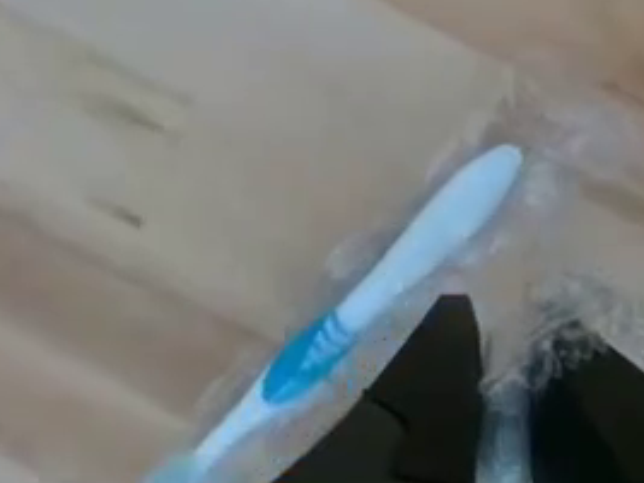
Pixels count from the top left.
1. Which one is less deep in the scene, the point at (372, 10) or the point at (112, 129)?
[A] the point at (112, 129)
[B] the point at (372, 10)
[B] the point at (372, 10)
2. Which is nearer to the camera, would you say: the point at (261, 27) or the point at (577, 375)?
[A] the point at (577, 375)
[B] the point at (261, 27)
[A] the point at (577, 375)
3. What's the distance between the point at (411, 204) and the point at (577, 375)?
[A] 18.6 cm
[B] 11.9 cm
[C] 7.6 cm
[B] 11.9 cm
4. Please compute the straight-line distance between the point at (261, 27) and the point at (112, 129).
[A] 2.6 cm
[B] 1.4 cm
[C] 4.9 cm
[C] 4.9 cm
5. Straight-line distance, the point at (572, 237) to the point at (517, 242)? (Unit: cm)
1.4 cm
6. Give me the range from the camera to the point at (411, 204).
[A] 36.4 cm
[B] 19.4 cm
[B] 19.4 cm
